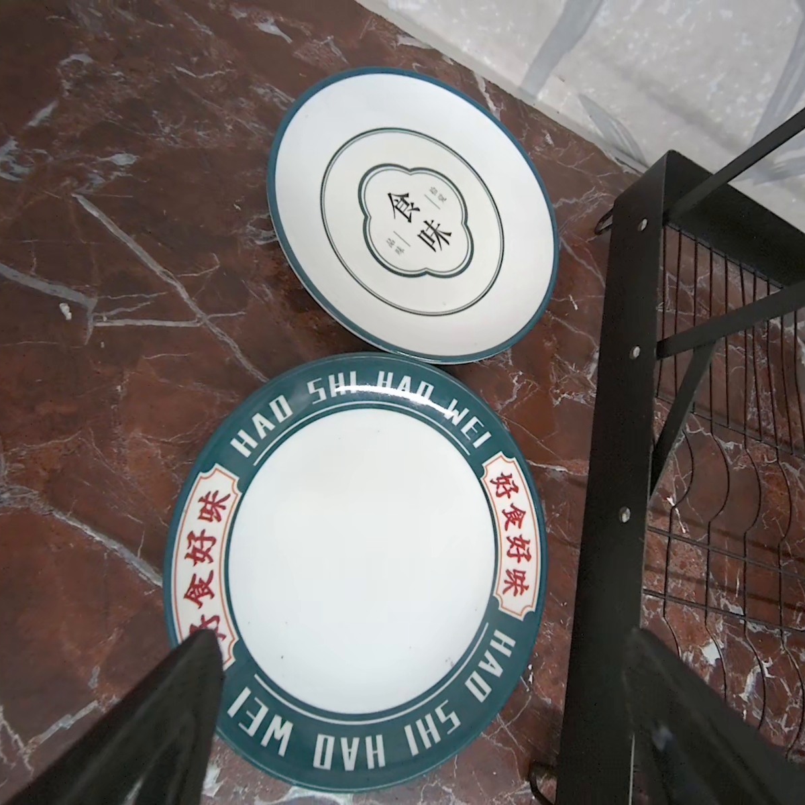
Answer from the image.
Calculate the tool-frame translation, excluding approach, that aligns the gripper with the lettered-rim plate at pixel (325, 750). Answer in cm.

left: 4.7 centimetres / down: 14.2 centimetres

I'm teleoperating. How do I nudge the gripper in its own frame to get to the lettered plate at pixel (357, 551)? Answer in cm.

left: 3.8 centimetres / down: 9.1 centimetres / forward: 12.2 centimetres

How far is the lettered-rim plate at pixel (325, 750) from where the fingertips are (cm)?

15.9 centimetres

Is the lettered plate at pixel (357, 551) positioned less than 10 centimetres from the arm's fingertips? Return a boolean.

false

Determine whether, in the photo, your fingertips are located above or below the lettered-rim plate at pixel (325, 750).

above

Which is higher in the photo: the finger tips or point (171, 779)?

the finger tips

